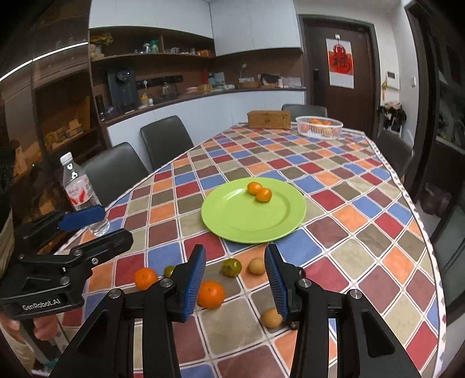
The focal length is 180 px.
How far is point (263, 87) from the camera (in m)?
1.764
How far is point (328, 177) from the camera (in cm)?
46.6
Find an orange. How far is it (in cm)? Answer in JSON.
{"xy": [211, 294], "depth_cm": 20.5}
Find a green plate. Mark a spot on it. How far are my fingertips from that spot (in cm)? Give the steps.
Where the fingertips would meet: at (236, 249), depth ≈ 12.9 cm
Green plate: at (232, 221), depth ≈ 35.5 cm
Forward = object depth − fingertip depth = 35.5 − 12.9 = 22.6 cm
Right of the fingertips ≈ -0.6 cm
Down from the fingertips ≈ 0.5 cm
Distance = √(forward² + right² + down²) = √(22.6² + (-0.6)² + 0.5²) = 22.6 cm
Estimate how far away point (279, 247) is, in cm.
29.3
